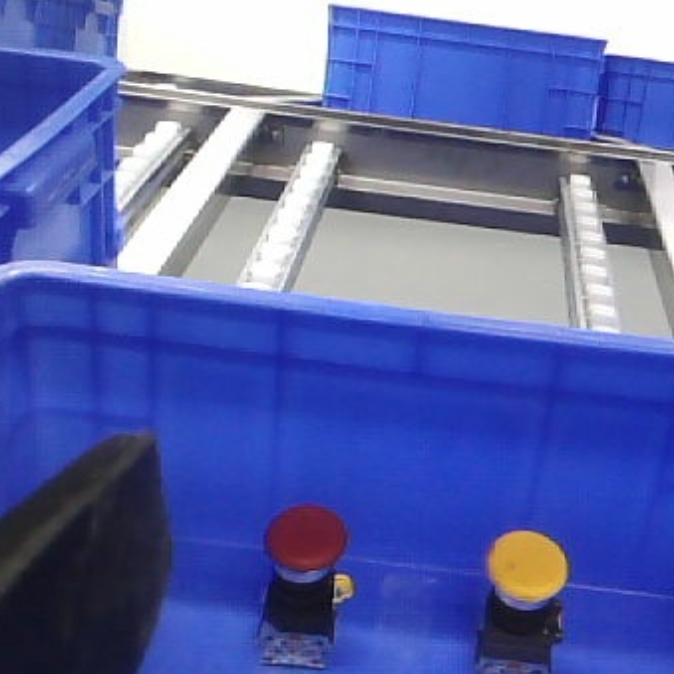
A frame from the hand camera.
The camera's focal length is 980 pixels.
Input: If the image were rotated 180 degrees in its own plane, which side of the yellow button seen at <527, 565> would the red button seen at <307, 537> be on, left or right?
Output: right
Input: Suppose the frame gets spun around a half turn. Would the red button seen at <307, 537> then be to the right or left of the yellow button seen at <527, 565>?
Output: right
